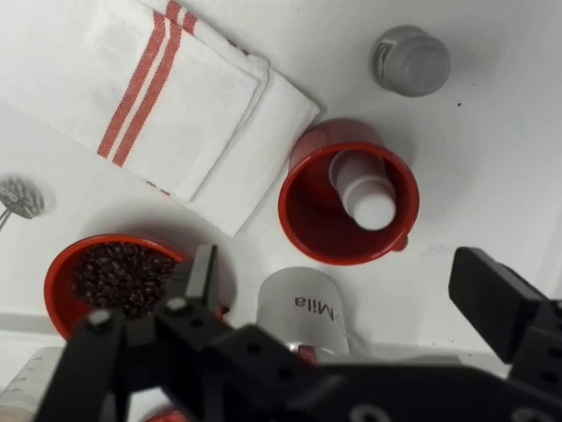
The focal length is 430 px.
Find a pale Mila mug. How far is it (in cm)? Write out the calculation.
Location: (301, 302)
Edges: (257, 311), (343, 311)
Span in the image = 343 - 257 = 86 px
Physical span ≈ 7.8 cm
Distance from the camera = focal length · physical span / span in the image = 430 · 7.8 / 86 = 39.0 cm
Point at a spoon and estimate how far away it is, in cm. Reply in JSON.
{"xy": [16, 199], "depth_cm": 40.1}
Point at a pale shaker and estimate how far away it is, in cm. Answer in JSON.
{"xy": [370, 197], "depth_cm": 28.8}
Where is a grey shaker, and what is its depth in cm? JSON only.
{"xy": [413, 62], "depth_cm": 25.3}
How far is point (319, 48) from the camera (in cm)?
32.0
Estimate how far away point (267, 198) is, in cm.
37.9
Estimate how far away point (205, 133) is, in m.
0.349
